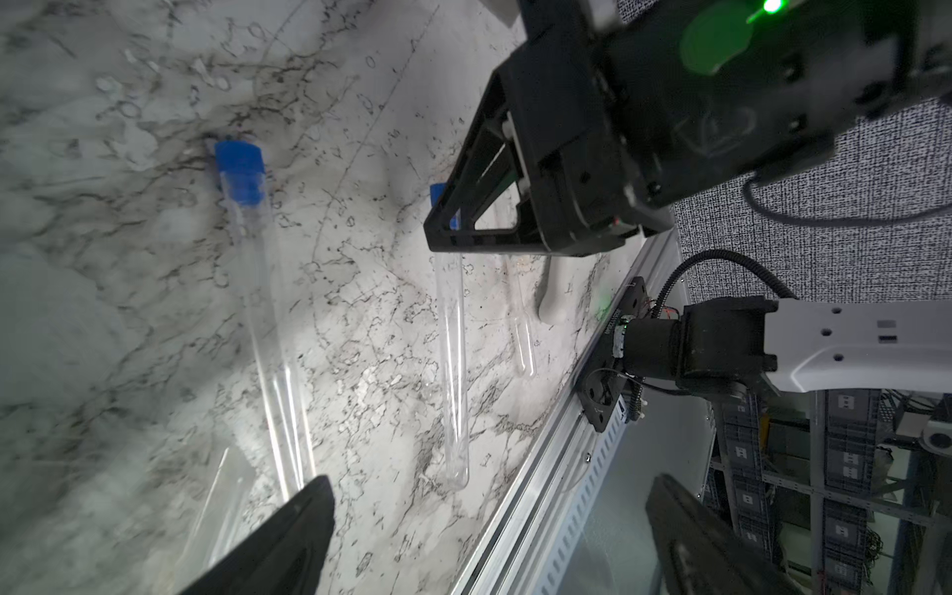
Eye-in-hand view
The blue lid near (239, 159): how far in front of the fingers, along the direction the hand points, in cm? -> 7.8 cm.
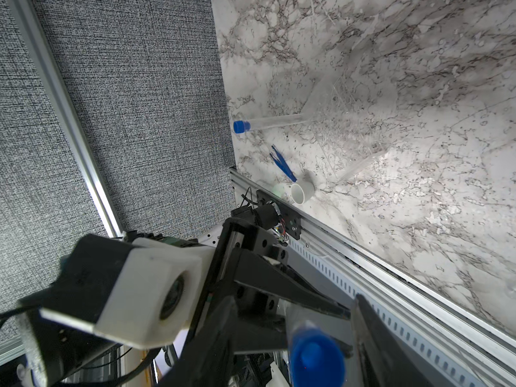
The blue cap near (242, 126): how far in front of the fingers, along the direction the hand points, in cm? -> 22.7 cm.
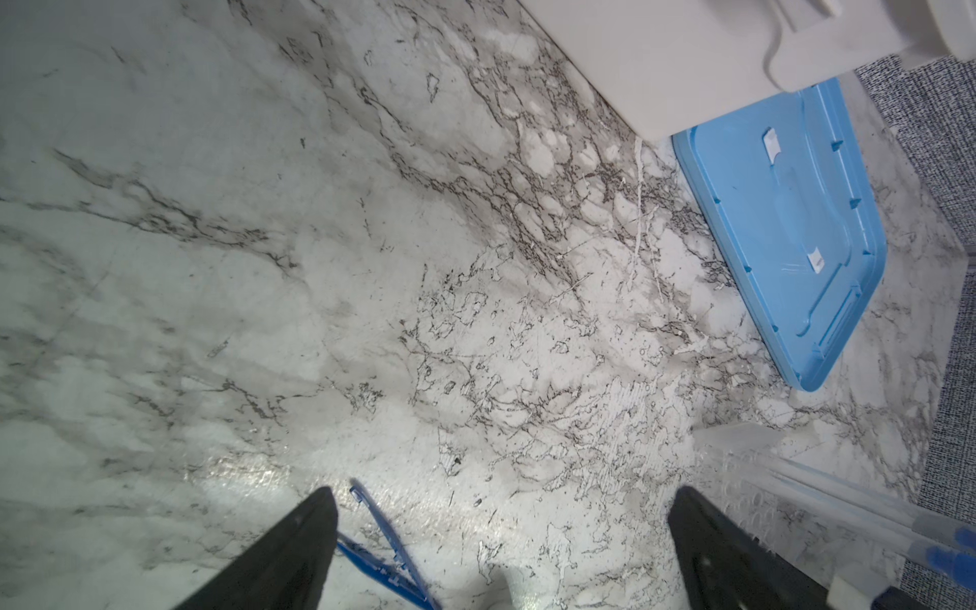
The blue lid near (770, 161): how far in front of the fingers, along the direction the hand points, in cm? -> 31.4 cm.
